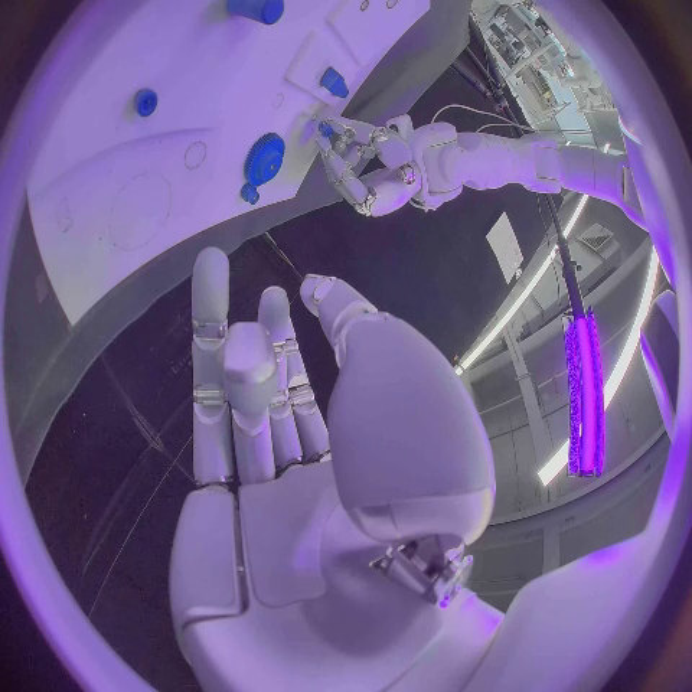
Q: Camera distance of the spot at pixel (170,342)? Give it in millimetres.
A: 576
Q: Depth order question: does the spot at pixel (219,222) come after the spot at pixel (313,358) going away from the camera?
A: No
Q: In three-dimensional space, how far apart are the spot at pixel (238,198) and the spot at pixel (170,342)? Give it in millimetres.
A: 629
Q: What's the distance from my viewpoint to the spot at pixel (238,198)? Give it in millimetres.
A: 218
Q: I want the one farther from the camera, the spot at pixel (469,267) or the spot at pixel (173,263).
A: spot at pixel (469,267)
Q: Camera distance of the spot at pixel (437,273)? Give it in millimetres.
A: 952
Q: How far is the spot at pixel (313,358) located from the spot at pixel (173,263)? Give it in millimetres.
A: 744
